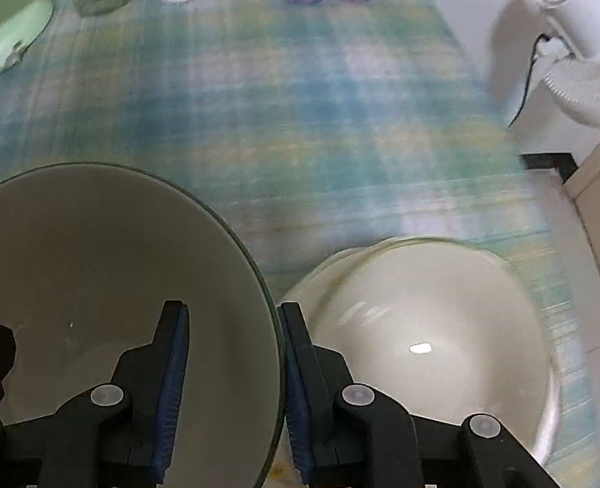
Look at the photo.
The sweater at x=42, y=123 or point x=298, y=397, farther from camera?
The camera can't see the sweater from here.
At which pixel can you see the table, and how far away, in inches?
x=299, y=123, 14.5 inches
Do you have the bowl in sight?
Yes.
